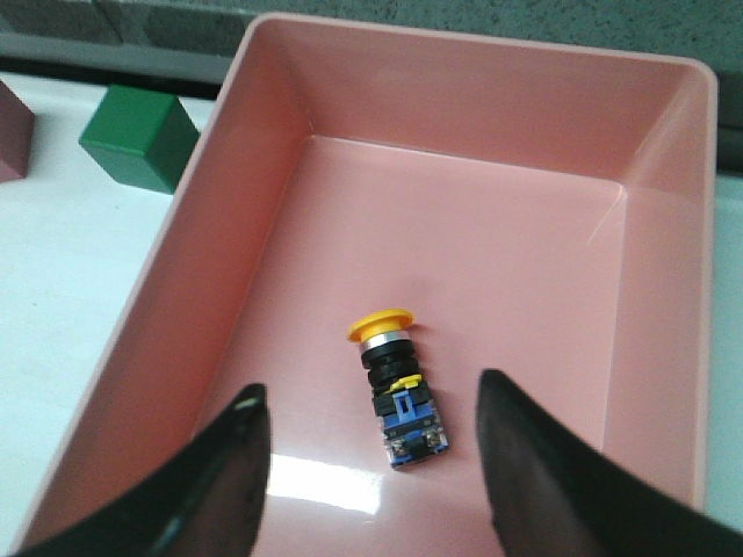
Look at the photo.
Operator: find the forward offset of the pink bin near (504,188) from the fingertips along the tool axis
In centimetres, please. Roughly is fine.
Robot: 27 centimetres.
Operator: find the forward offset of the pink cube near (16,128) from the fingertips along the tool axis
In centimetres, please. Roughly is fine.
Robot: 32 centimetres.
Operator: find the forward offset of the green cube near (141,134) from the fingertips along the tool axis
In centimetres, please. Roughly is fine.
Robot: 27 centimetres.
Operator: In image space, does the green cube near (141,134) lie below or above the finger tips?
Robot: In the image, the green cube near (141,134) is above the finger tips.
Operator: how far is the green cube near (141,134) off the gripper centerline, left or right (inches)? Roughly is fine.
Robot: Probably 6 inches left.
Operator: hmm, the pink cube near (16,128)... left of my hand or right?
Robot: Left, that's it.
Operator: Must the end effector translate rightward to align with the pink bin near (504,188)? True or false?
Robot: True
